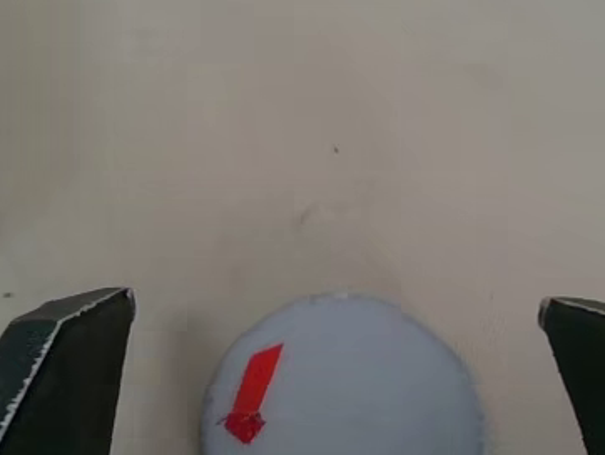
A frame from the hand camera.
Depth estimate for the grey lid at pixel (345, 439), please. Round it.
10 centimeters
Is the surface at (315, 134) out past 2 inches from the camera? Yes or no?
Yes
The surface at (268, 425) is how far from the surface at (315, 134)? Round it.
7 centimeters
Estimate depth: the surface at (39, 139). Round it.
14 centimeters
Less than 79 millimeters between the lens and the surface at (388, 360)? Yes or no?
No
